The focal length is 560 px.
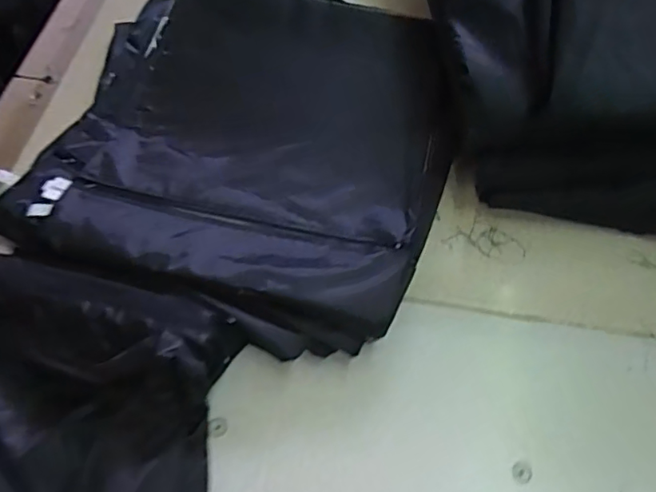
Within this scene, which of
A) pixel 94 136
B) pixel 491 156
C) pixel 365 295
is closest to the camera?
pixel 365 295

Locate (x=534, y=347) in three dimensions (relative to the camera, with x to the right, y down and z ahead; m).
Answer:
(0.163, 0.079, 0.434)

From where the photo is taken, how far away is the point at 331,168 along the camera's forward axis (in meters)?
0.51

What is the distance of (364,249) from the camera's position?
442mm

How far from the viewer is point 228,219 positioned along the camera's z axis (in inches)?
18.35

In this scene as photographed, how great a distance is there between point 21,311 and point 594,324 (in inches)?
16.92

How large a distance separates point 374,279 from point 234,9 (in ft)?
1.09

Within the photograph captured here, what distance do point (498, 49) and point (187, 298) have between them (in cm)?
31.9

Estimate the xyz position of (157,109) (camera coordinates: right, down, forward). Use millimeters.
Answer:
(-160, -128, 535)

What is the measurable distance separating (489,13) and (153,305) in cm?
36.3

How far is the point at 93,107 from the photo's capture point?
52.7cm

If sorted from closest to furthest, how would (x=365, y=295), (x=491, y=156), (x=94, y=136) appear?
(x=365, y=295) → (x=491, y=156) → (x=94, y=136)

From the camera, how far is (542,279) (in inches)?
18.00

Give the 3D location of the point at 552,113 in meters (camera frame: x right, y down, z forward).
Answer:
(0.169, -0.100, 0.409)

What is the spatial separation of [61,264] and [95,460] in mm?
142

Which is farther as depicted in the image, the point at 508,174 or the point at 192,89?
the point at 192,89

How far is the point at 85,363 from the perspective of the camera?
0.40 m

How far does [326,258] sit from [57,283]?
0.633 ft

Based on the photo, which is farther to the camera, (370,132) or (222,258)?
(370,132)

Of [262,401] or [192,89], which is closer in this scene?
[262,401]

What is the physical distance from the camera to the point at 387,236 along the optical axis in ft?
1.48

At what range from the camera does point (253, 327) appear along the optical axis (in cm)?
41.2

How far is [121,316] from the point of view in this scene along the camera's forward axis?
0.40 meters
